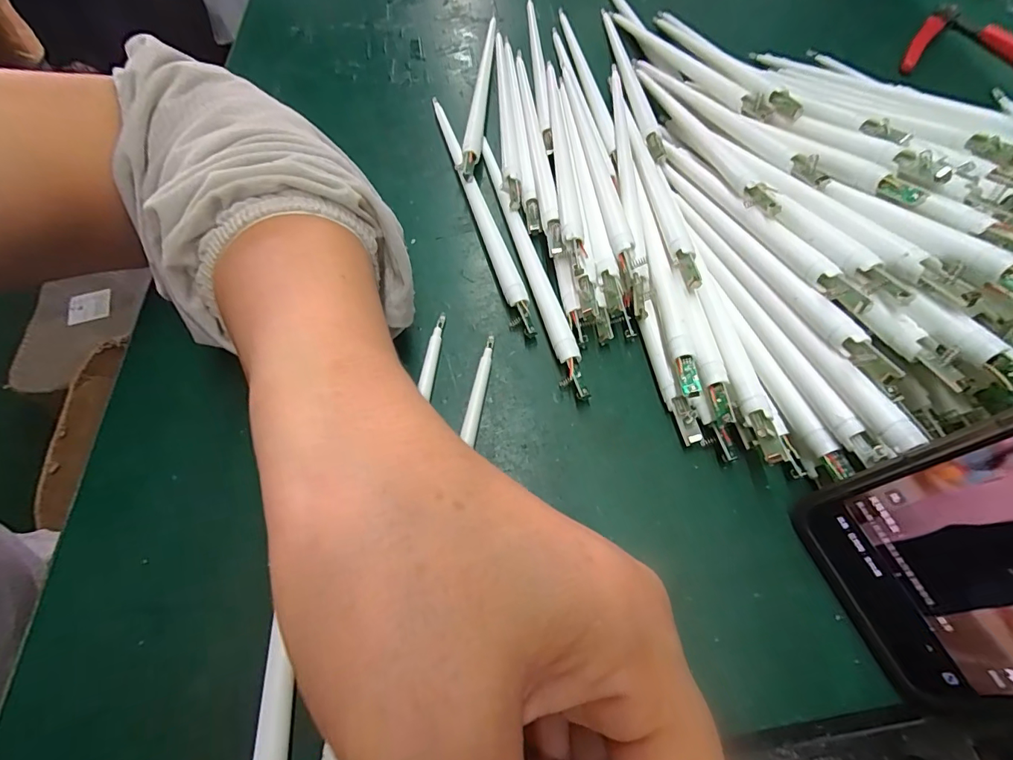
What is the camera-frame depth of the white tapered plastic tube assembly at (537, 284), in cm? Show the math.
Edges: (484, 139), (578, 399)
True size across the view ~ 15.1 cm
Size in pixels = sqrt((578 - 484)**2 + (399 - 139)**2) = 276 px
Focal length ~ 460 px
Distance from the camera = focal length * true size / size in pixels = 460 * 15.1 / 276 = 25.2 cm
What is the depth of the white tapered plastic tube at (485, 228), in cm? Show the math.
Edges: (438, 102), (526, 336)
True size across the view ~ 14.9 cm
Size in pixels = sqrt((526 - 438)**2 + (336 - 102)**2) = 250 px
Distance from the camera = focal length * true size / size in pixels = 460 * 14.9 / 250 = 27.4 cm
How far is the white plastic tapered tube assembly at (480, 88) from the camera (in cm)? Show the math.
Edges: (496, 19), (463, 177)
True size across the view ~ 11.4 cm
Size in pixels = sqrt((496 - 463)**2 + (177 - 19)**2) = 161 px
Distance from the camera = focal length * true size / size in pixels = 460 * 11.4 / 161 = 32.6 cm
